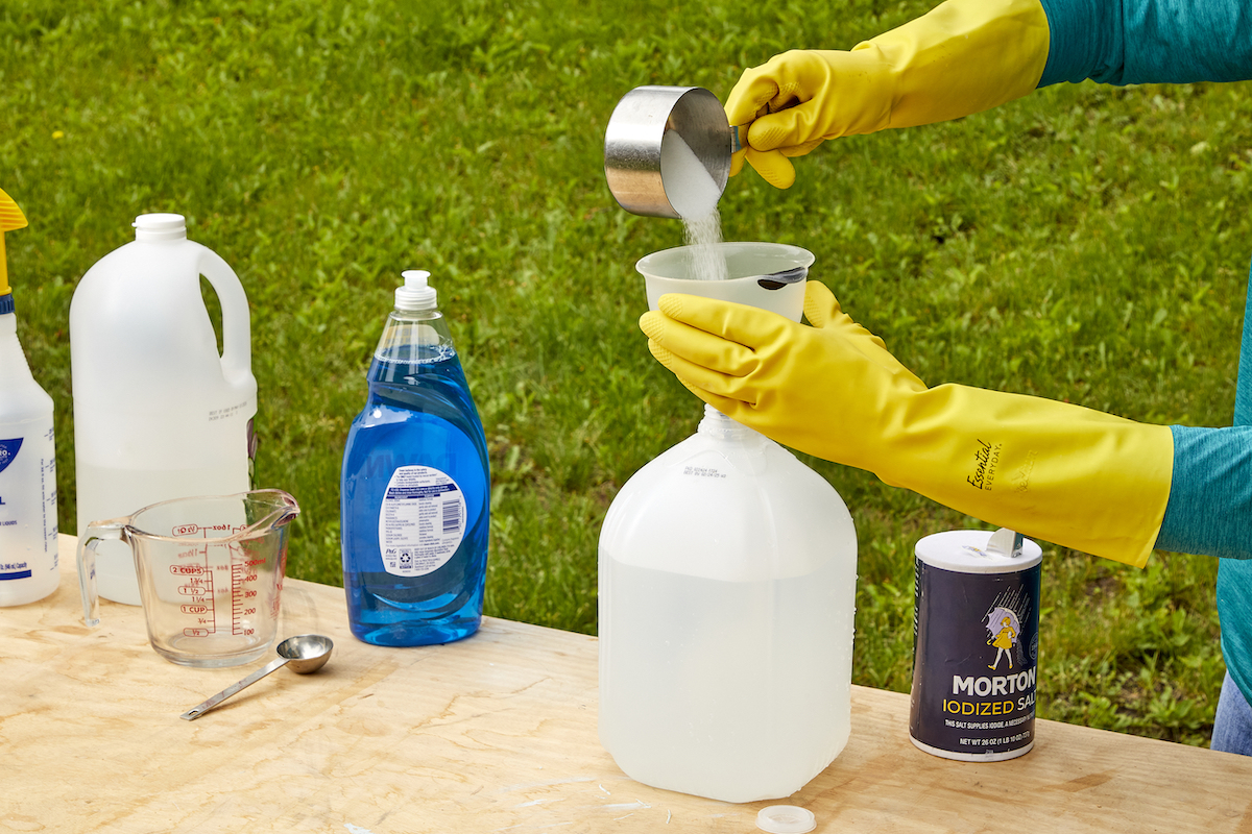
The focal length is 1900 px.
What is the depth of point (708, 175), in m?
1.258
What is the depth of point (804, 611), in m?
1.160
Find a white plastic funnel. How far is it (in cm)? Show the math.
Position in the image: (744, 270)
Edges: (634, 268), (805, 277)
Apparent span = sqrt((805 - 634)^2 + (277 - 268)^2) = 171 px
Physical span: about 10.6 cm
Depth = focal length * physical span / apparent span = 1900 * 10.6 / 171 = 117.8 cm
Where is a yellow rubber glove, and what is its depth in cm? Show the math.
Position in the image: (921, 424)
Edges: (640, 319), (1162, 514)
Apparent span = sqrt((1162 - 640)^2 + (514 - 319)^2) = 557 px
Physical span: about 34.0 cm
Depth = focal length * physical span / apparent span = 1900 * 34.0 / 557 = 116.0 cm
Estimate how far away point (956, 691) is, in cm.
118.9
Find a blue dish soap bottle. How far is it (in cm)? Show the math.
Position in the image: (414, 488)
Edges: (414, 641), (418, 270)
Apparent span = sqrt((418 - 414)^2 + (641 - 270)^2) = 371 px
Physical span: about 25.6 cm
Depth = focal length * physical span / apparent span = 1900 * 25.6 / 371 = 131.1 cm
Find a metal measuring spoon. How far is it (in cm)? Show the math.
Position in the image: (289, 658)
Edges: (179, 716), (330, 639)
Apparent span = sqrt((330 - 179)^2 + (716 - 639)^2) = 169 px
Physical span: about 11.6 cm
Depth = focal length * physical span / apparent span = 1900 * 11.6 / 169 = 130.4 cm
